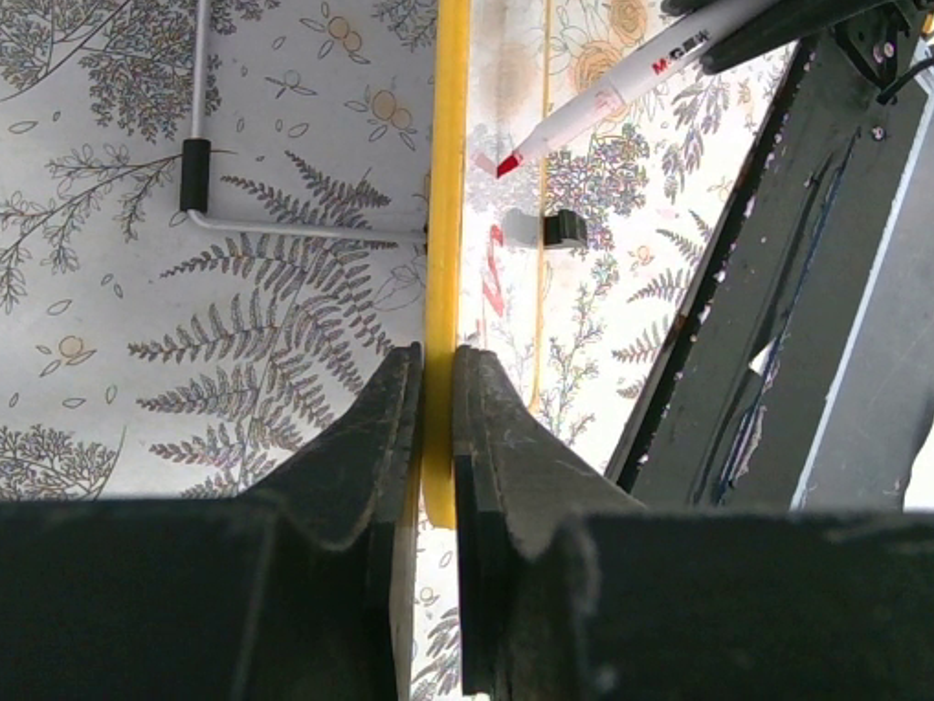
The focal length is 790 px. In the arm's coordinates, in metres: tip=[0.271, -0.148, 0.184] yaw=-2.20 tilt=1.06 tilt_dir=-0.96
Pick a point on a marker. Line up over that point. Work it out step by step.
Marker: pixel (705, 26)
Spot straight below the gripper: (217, 355)
Offset right in the image ≈ 0.064 m
Offset up in the image ≈ 0.079 m
Image right, in the arm's axes = (cos(yaw), sin(yaw)) = (cos(-2.20), sin(-2.20)) = (-0.589, -0.808)
Image up, in the arm's axes = (-sin(yaw), cos(yaw)) = (0.808, -0.589)
Move = offset right × image right + offset up × image up = 0.064 × (-0.589, -0.808) + 0.079 × (0.808, -0.589) = (0.026, -0.098) m
Goal = tip + move = (0.271, -0.148) + (0.026, -0.098) = (0.297, -0.246) m
Length of the move = √(0.026² + (-0.098)²) = 0.101 m
Lined up to begin with (within 0.02 m)? 0.101 ≥ 0.02, so no
